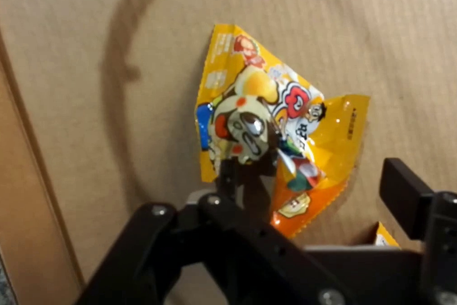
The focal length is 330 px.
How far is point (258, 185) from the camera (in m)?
0.20
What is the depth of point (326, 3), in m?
0.20
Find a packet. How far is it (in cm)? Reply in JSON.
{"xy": [264, 113], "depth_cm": 14.4}
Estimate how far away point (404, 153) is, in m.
0.21
